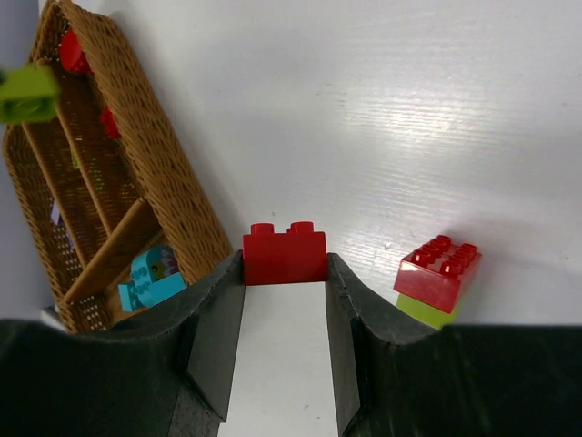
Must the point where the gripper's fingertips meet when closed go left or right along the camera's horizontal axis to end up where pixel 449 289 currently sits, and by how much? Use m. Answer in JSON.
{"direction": "right", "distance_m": 0.082}

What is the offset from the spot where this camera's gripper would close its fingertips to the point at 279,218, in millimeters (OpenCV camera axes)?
(-11, -16, 167)

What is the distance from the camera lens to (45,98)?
233 millimetres

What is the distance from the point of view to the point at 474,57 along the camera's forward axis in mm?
214

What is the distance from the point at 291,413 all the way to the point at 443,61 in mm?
323

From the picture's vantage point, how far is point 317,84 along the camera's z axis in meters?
0.278

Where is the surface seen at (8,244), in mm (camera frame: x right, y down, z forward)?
(-504, 49, 614)

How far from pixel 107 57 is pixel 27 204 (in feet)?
0.909

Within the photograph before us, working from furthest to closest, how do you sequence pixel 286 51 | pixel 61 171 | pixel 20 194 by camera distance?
1. pixel 20 194
2. pixel 61 171
3. pixel 286 51

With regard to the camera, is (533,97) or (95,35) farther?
(95,35)

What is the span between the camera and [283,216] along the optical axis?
314 millimetres

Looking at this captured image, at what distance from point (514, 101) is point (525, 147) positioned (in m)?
0.028

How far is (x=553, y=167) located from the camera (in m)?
0.198

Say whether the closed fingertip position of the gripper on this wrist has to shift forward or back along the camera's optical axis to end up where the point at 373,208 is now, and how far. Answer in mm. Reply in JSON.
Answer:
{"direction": "forward", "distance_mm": 114}

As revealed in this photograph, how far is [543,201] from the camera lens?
0.202 metres

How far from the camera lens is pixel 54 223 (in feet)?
1.700

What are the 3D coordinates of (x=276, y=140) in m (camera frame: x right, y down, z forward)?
(-0.018, -0.065, 0.308)

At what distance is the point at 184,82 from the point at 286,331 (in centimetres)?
27.2

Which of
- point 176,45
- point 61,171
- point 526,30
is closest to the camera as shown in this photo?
point 526,30

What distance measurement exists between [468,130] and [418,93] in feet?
0.135

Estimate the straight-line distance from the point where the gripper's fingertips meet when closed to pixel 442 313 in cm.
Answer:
9.8

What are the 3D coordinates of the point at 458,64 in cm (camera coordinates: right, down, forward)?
(10.0, -9.4, 21.9)

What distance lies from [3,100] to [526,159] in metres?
0.316

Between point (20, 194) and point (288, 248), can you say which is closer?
point (288, 248)

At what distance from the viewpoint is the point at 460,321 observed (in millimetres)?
235

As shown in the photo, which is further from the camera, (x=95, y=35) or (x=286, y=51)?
(x=95, y=35)

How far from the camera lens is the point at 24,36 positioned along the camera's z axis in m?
0.585
